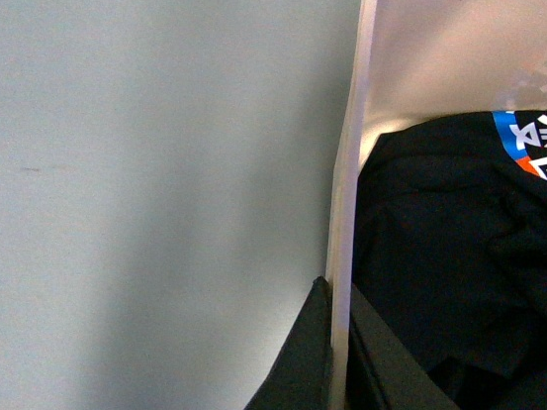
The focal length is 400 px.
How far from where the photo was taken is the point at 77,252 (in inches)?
12.49

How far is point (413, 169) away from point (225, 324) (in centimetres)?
17.9

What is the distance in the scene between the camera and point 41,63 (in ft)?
1.103

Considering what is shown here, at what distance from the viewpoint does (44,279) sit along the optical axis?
31.8 cm

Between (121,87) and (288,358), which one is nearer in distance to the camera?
(288,358)

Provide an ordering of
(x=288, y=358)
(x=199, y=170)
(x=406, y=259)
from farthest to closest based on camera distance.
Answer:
(x=199, y=170), (x=406, y=259), (x=288, y=358)

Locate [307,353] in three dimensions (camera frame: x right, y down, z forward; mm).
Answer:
(6, 27, 70)

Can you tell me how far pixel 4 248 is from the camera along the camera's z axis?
0.324 metres

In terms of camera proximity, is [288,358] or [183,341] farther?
[183,341]

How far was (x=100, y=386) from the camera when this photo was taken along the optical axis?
0.306 m

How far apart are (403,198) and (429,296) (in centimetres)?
6.6

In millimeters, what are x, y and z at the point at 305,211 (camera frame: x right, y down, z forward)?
(24, 5, 303)

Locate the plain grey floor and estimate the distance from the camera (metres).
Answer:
(122, 222), 0.316 metres

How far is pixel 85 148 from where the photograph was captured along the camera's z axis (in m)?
0.326

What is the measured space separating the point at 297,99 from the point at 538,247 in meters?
0.200

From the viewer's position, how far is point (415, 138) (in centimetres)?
26.8

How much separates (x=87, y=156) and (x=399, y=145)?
9.56 inches

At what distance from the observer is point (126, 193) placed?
12.53 inches
